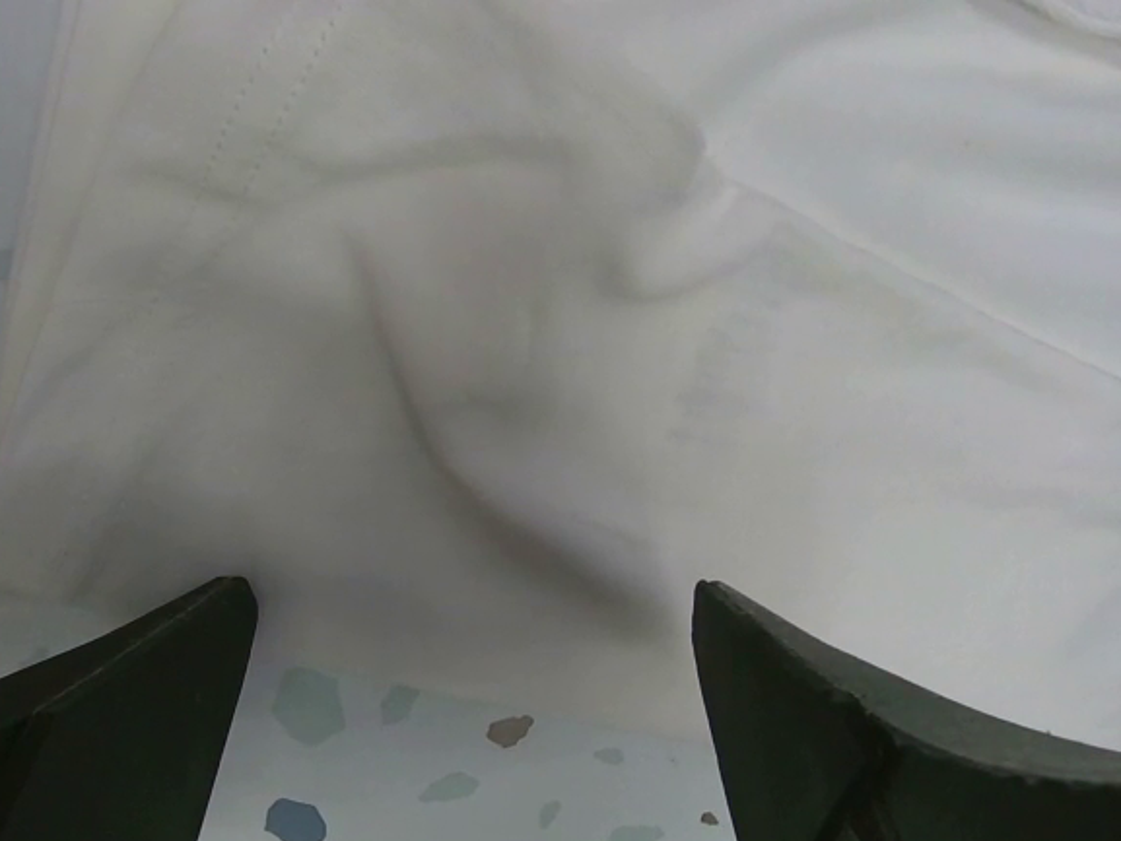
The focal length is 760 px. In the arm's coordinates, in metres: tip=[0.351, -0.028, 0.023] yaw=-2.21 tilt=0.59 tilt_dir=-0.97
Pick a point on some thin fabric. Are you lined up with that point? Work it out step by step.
Thin fabric: pixel (480, 325)
Spot straight below the gripper: (459, 570)
Offset right in the picture ≈ 0.005 m
Offset up in the picture ≈ 0.051 m
Picture right, in the arm's axes = (cos(yaw), sin(yaw)) = (cos(-2.21), sin(-2.21)) = (-0.597, -0.803)
Picture up, in the arm's axes = (-sin(yaw), cos(yaw)) = (0.803, -0.597)
Move = offset right × picture right + offset up × picture up = 0.005 × (-0.597, -0.803) + 0.051 × (0.803, -0.597) = (0.038, -0.034) m
New position = tip + move = (0.351, -0.028) + (0.038, -0.034) = (0.389, -0.062) m
Distance to move = √(0.038² + (-0.034)²) = 0.051 m
Lined up (within 0.02 m)? 0.051 ≥ 0.02, so no
